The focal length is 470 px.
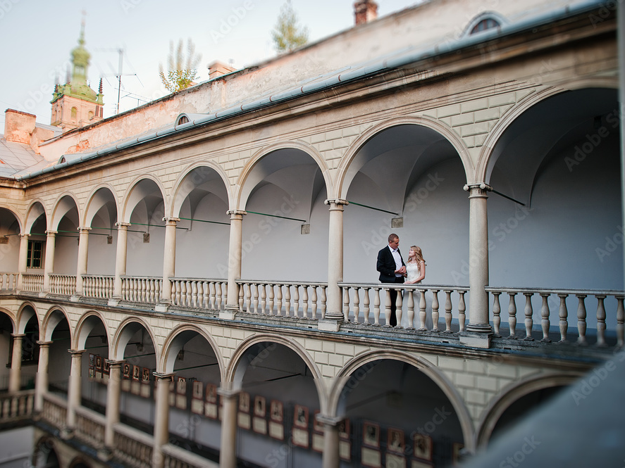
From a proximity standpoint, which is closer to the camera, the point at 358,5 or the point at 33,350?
the point at 358,5

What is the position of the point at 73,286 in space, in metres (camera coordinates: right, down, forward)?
(-7.75, 1.69, 15.28)

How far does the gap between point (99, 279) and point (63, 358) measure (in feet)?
27.9

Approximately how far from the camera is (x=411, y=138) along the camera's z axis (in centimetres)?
912

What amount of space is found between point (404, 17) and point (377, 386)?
867 centimetres

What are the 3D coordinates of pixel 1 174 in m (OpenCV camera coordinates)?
(-12.08, -2.30, 18.37)

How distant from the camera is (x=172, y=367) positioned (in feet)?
38.4

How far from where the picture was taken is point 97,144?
19027 millimetres

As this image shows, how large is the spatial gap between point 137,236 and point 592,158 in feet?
52.7

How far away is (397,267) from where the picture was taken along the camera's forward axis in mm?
8211

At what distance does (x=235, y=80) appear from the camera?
1411 cm

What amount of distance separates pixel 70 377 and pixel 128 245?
582 cm

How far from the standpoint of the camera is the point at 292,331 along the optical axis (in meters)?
8.85

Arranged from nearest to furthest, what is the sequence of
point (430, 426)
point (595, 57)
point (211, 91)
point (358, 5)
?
point (595, 57), point (430, 426), point (358, 5), point (211, 91)

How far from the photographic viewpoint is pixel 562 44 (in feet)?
19.7

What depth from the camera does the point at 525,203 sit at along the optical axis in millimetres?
9560

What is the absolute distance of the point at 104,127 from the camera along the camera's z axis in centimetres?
1871

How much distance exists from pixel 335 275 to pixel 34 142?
2098cm

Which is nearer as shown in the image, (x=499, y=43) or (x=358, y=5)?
(x=499, y=43)

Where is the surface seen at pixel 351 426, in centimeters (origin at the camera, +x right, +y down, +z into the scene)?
(92, 449, 1080)

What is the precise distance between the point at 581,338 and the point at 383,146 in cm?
478

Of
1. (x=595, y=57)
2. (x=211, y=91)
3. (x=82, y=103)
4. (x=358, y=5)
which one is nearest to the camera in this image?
(x=595, y=57)

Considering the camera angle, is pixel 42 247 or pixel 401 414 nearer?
pixel 401 414
